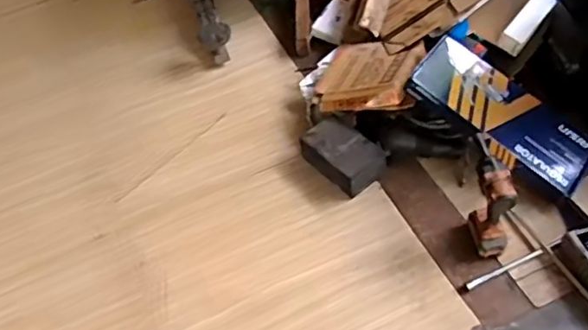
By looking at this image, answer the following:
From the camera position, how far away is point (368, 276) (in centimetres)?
160.9

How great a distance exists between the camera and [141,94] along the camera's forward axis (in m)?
2.138

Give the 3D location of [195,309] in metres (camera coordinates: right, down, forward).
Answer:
(-0.264, 0.390, 1.608)

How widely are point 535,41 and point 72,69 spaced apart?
1.757 m

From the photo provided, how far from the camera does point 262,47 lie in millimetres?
2275

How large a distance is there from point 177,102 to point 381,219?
0.807 metres

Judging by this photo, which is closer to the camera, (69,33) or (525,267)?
(525,267)

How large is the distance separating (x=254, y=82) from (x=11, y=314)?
42.21 inches

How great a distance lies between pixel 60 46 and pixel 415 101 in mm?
1558

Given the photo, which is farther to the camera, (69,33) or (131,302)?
(69,33)

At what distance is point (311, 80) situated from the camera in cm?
203.9

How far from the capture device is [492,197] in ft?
4.880

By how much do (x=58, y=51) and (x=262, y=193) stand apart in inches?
49.50

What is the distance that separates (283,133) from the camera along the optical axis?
199.1 cm

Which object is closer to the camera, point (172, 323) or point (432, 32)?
point (172, 323)

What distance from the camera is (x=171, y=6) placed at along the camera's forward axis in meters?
2.517

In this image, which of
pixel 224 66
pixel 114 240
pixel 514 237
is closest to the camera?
pixel 514 237

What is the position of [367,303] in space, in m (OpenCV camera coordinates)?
(0.195, 0.367, 1.584)

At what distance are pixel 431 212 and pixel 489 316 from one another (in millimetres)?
330

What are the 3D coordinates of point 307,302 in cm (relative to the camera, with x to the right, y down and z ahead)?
(3.6, 37.0, 160.8)

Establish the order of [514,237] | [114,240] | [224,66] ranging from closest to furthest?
1. [514,237]
2. [114,240]
3. [224,66]

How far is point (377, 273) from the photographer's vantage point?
5.293 feet

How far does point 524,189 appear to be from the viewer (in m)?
1.698
